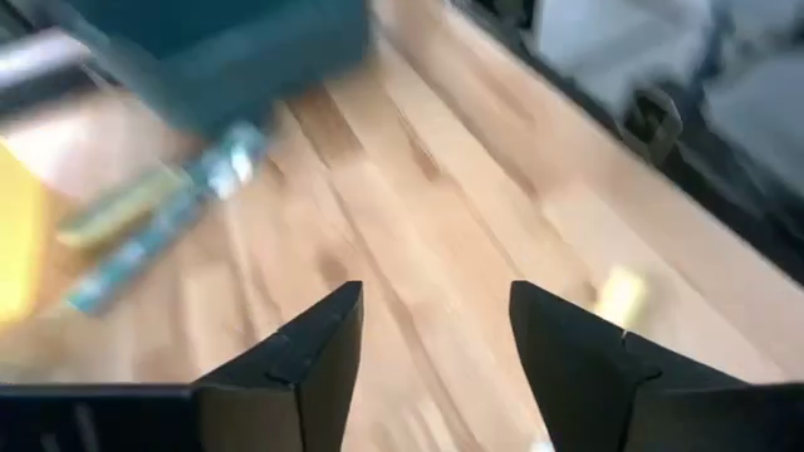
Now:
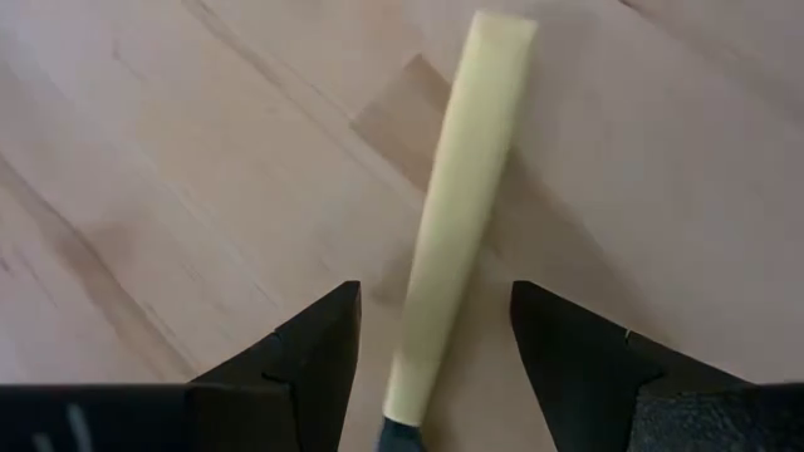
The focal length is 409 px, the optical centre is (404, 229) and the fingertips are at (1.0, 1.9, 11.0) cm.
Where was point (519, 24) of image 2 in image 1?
[637, 279]
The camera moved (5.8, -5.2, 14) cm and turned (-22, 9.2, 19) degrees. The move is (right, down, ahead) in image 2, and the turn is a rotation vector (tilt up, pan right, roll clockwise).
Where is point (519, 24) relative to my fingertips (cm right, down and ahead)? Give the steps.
Same point in image 1: (637, 279)
Lens distortion: small, but the shift is too small to rely on once the turn is undone
Depth by eye ≈ 11.0 cm
Right of the camera = (x - centre x) * depth / focal length = (519 - 404) * 11.0 / 409 = 3.1 cm
Down from the camera = (y - centre y) * depth / focal length = (24 - 229) * 11.0 / 409 = -5.5 cm
From the fingertips = (right, down, depth) - fingertips = (3.1, -5.5, 11.0) - (1.0, 1.9, 11.0) = (2.1, -7.4, 0.0) cm
Between the fingers? no
